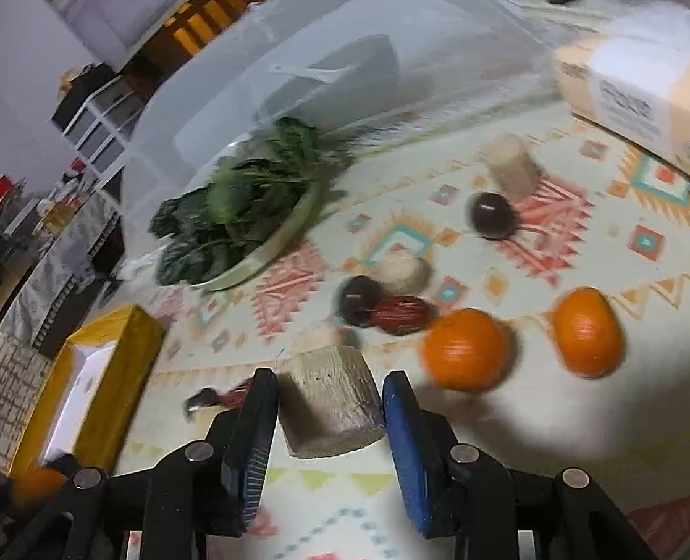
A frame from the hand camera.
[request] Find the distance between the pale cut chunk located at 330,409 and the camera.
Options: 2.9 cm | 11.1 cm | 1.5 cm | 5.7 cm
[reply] 11.1 cm
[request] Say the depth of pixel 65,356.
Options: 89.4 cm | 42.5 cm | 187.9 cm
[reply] 42.5 cm
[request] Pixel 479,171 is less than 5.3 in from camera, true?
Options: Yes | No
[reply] No
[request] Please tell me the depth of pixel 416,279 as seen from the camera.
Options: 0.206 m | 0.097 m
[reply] 0.206 m
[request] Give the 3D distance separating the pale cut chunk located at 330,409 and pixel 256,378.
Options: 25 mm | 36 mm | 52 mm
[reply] 25 mm
